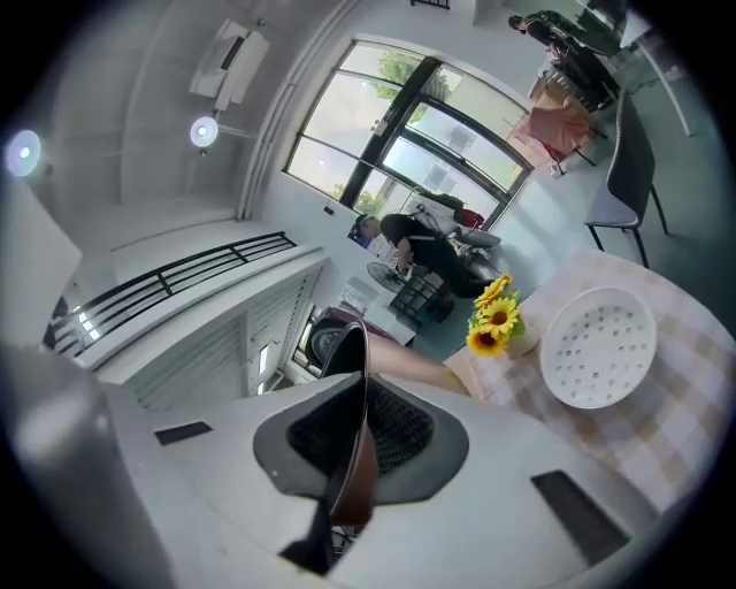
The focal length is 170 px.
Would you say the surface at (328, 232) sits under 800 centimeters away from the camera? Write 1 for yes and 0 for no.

1

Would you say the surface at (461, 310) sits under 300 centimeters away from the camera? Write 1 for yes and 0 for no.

1

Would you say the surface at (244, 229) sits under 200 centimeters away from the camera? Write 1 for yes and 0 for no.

0

